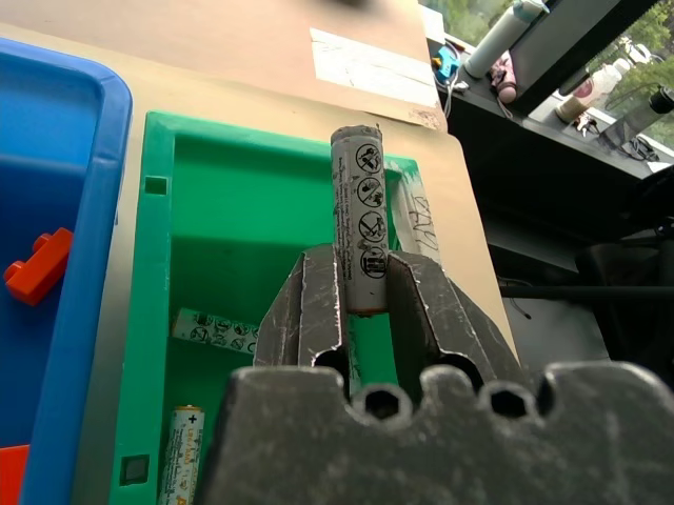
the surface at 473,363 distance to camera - 6.3 cm.
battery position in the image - 357,216
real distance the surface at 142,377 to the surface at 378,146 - 9.4 cm.
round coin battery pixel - Can't see any round coin battery.
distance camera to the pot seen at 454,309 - No pot visible.
